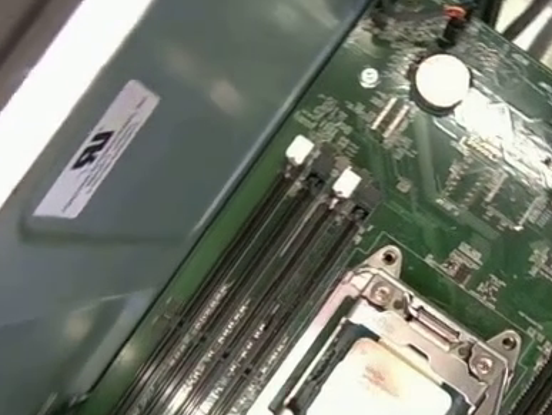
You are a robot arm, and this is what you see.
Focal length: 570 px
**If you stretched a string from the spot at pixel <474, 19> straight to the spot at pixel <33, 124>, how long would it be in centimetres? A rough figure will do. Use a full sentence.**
In the real scene, the spot at pixel <474, 19> and the spot at pixel <33, 124> are separated by 19 centimetres, point to point.

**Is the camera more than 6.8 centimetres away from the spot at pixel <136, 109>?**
Yes.

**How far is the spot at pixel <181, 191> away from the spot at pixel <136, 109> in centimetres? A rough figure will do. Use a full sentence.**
The distance separating the spot at pixel <181, 191> and the spot at pixel <136, 109> is roughly 6 centimetres.

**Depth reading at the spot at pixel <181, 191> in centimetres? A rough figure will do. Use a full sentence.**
Measured from the camera, the spot at pixel <181, 191> is 17 centimetres away.

